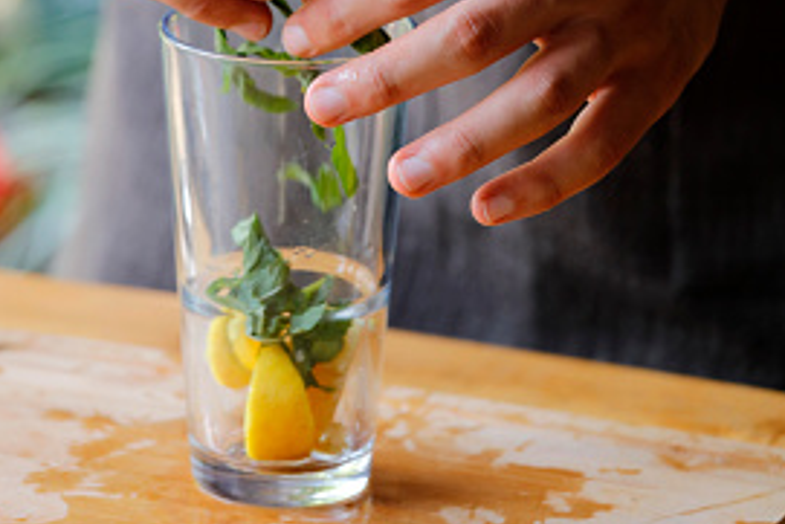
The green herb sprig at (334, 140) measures 4.3 cm across.
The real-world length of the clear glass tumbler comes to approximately 14.8 cm.
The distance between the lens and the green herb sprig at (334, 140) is 84.7 cm.
